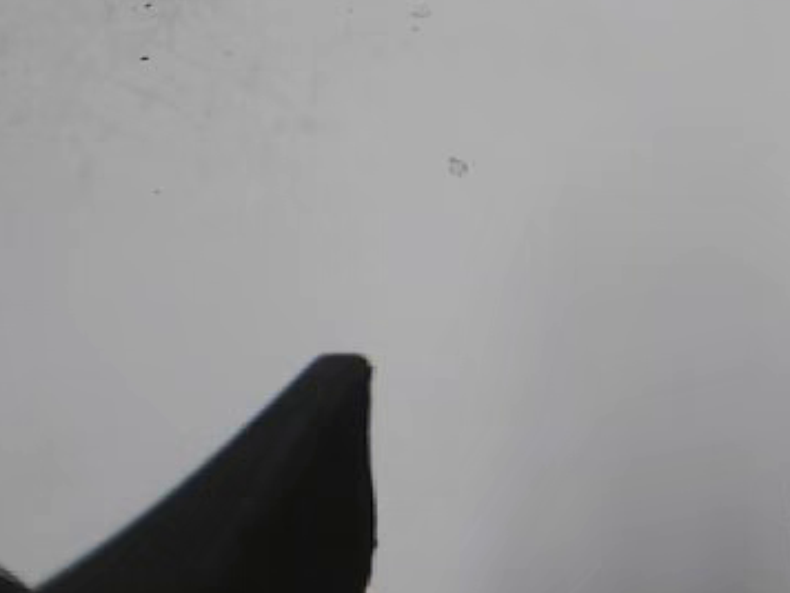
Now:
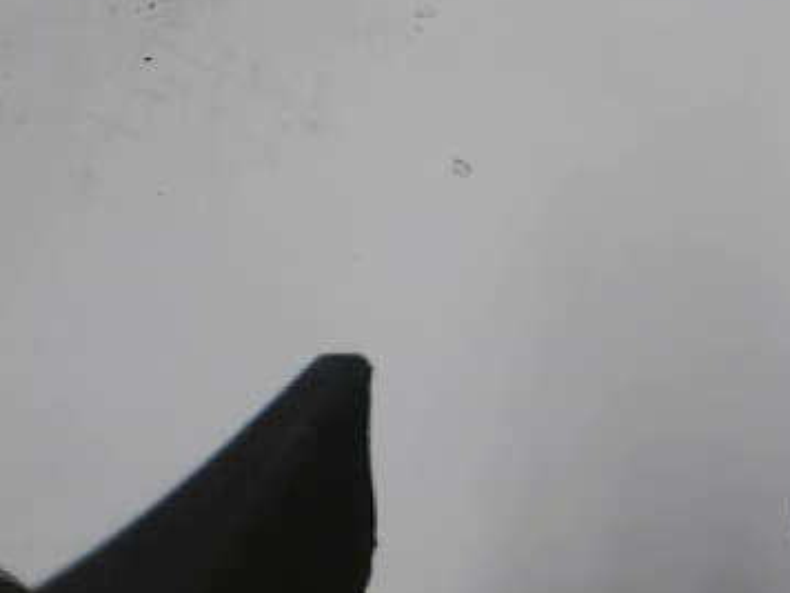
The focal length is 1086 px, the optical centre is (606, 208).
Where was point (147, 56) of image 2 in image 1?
[144, 56]
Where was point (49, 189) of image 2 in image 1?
[47, 189]
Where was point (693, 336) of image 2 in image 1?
[690, 335]
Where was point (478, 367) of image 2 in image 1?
[476, 367]
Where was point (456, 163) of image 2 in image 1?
[452, 162]
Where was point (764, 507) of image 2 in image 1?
[762, 506]
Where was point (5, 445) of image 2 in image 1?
[3, 444]
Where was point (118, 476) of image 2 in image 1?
[117, 475]
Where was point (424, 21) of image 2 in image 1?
[422, 21]
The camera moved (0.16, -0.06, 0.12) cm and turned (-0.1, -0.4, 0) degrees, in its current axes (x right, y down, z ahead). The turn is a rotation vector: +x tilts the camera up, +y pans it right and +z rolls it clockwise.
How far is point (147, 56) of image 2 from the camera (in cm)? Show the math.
In image 1: (144, 56)
Lens distortion: small
Without the rotation = (144, 56) rotated by (0.1, 0.4, 0) degrees = (153, 55)
Disparity in x = 153 - 147 = 6 px, too small to triangulate
Depth by eye ≈ 42.7 cm
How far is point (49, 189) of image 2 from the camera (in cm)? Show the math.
In image 1: (47, 189)
Lens distortion: small
Without the rotation = (47, 189) rotated by (0.1, 0.4, 0) degrees = (57, 187)
Disparity in x = 57 - 49 = 8 px, too small to triangulate
Depth by eye ≈ 38.7 cm
